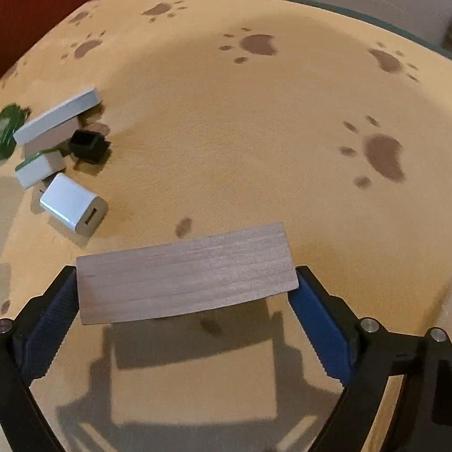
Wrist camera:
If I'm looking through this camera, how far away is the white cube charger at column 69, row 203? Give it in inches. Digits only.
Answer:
6.7
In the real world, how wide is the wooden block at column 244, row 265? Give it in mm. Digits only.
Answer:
28
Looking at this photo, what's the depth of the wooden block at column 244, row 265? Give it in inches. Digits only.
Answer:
4.1
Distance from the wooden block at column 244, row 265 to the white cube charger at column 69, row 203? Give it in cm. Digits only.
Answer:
12.3
